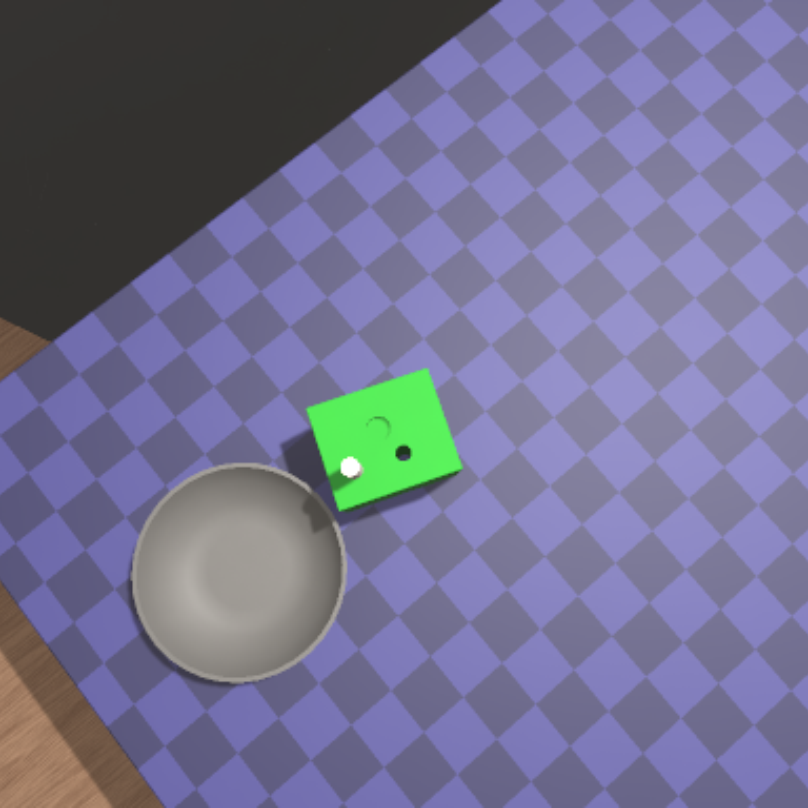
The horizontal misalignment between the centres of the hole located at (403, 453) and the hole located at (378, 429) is 2.1 cm.
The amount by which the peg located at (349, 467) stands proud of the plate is 3.0 cm.
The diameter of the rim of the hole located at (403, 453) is 1.0 cm.
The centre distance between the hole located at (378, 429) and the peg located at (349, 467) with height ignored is 2.9 cm.
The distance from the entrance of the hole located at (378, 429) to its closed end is 0.3 cm.
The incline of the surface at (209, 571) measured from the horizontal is 0°.
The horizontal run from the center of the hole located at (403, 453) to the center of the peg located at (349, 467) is 3.2 cm.
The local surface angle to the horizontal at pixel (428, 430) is 0°.
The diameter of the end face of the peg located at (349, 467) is 1.1 cm.
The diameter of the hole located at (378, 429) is 1.5 cm.
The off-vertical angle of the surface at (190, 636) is 46°.
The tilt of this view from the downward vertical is 9°.
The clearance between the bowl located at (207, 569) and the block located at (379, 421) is 0.8 cm.
